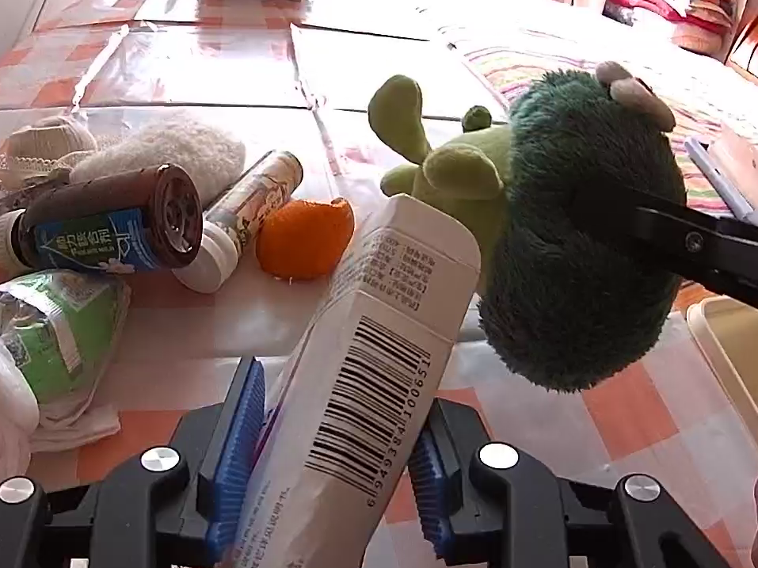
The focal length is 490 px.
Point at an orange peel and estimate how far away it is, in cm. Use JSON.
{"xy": [306, 237], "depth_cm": 23.9}
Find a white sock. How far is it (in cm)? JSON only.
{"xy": [163, 150], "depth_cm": 23.5}
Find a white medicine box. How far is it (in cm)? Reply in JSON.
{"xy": [369, 371], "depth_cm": 8.9}
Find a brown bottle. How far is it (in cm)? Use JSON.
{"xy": [108, 233], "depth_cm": 17.6}
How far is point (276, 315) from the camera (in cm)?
22.5
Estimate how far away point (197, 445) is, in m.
0.08
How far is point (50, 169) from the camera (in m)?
0.23
